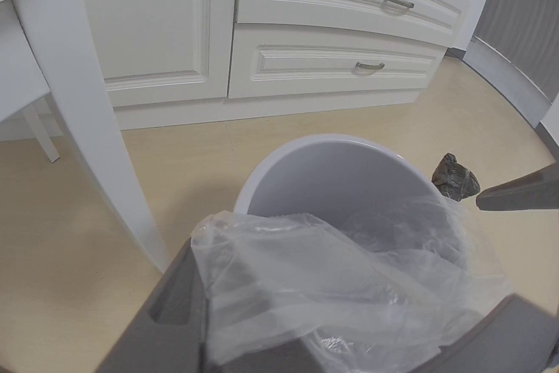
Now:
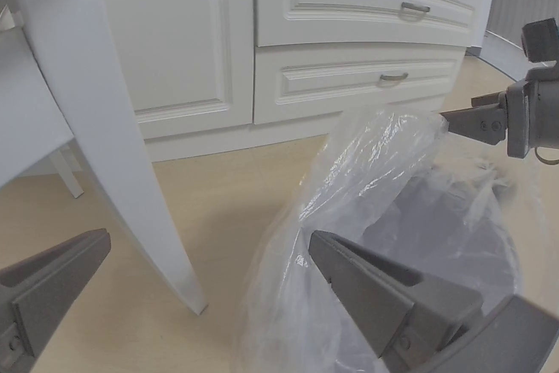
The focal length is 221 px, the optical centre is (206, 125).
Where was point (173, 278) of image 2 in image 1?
[137, 232]
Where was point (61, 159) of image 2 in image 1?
[38, 123]
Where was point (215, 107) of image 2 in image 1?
[191, 79]
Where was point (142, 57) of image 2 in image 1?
[122, 25]
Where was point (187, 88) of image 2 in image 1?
[165, 58]
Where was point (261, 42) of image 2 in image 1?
[241, 19]
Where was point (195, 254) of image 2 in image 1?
[164, 217]
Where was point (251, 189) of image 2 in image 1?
[221, 160]
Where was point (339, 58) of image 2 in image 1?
[317, 41]
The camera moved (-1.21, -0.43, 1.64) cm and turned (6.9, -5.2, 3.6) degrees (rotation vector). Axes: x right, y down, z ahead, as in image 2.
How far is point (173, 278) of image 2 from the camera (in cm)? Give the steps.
Same point in image 1: (137, 232)
Lens distortion: too large to triangulate
Depth ≈ 15.8 cm
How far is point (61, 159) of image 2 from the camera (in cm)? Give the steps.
Same point in image 1: (38, 123)
Lens distortion: too large to triangulate
Depth ≈ 41.5 cm
